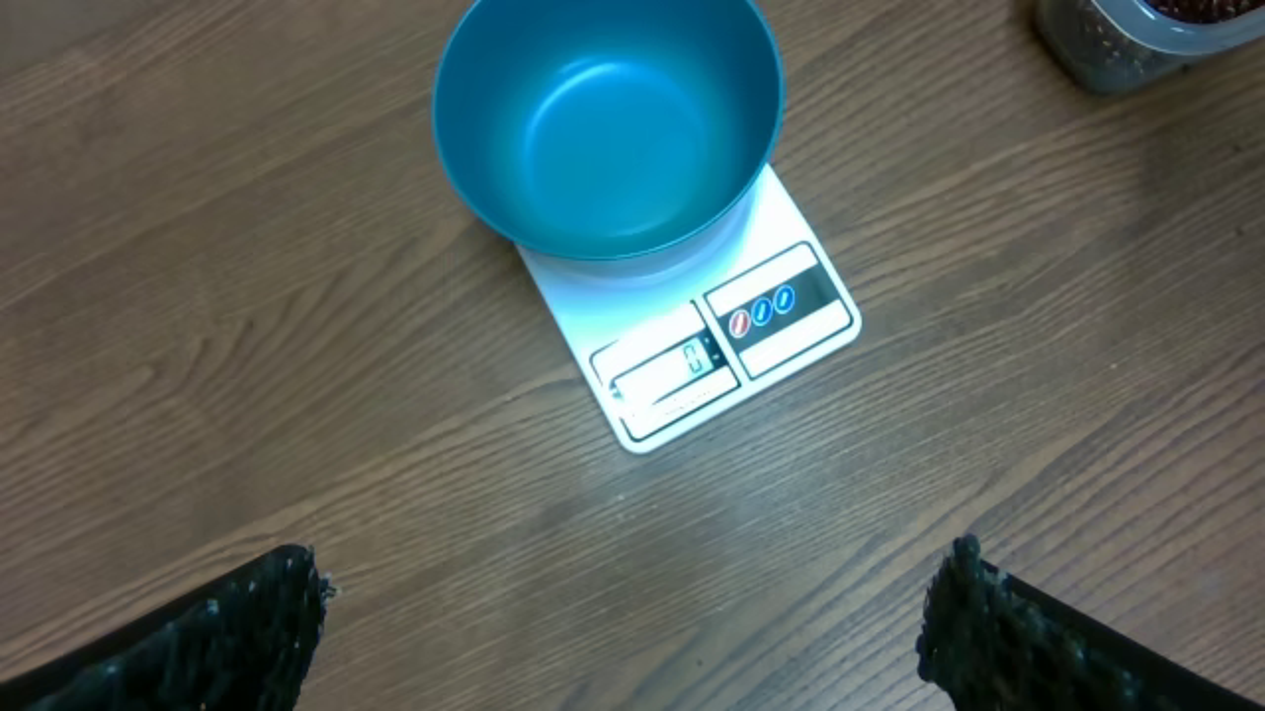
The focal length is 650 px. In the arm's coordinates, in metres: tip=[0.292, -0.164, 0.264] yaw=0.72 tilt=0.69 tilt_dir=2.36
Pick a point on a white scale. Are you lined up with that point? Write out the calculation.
White scale: pixel (700, 318)
Where the gripper would land if lowered straight down: (661, 530)
Offset right in the image ≈ 0.022 m
Offset up in the image ≈ 0.115 m
Image right, in the arm's axes = (cos(yaw), sin(yaw)) = (cos(0.72), sin(0.72)) = (0.752, 0.659)
Image up, in the arm's axes = (-sin(yaw), cos(yaw)) = (-0.659, 0.752)
Move = offset right * image right + offset up * image up = 0.022 * (0.752, 0.659) + 0.115 * (-0.659, 0.752) = (-0.059, 0.101) m
Goal = tip + move = (0.292, -0.164) + (-0.059, 0.101) = (0.233, -0.063) m
Length of the move = sqrt((-0.059)^2 + 0.101^2) = 0.117 m
Lined up (within 0.02 m)? 0.117 >= 0.02, so no
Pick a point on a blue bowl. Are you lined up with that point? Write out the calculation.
Blue bowl: pixel (607, 109)
Where the gripper would land if lowered straight down: (661, 530)
Offset right in the image ≈ -0.030 m
Offset up in the image ≈ 0.236 m
Image right, in the arm's axes = (cos(yaw), sin(yaw)) = (cos(0.72), sin(0.72)) = (0.752, 0.659)
Image up, in the arm's axes = (-sin(yaw), cos(yaw)) = (-0.659, 0.752)
Move = offset right * image right + offset up * image up = -0.030 * (0.752, 0.659) + 0.236 * (-0.659, 0.752) = (-0.178, 0.158) m
Goal = tip + move = (0.292, -0.164) + (-0.178, 0.158) = (0.114, -0.006) m
Length of the move = sqrt((-0.178)^2 + 0.158^2) = 0.238 m
Lined up (within 0.02 m)? 0.238 >= 0.02, so no
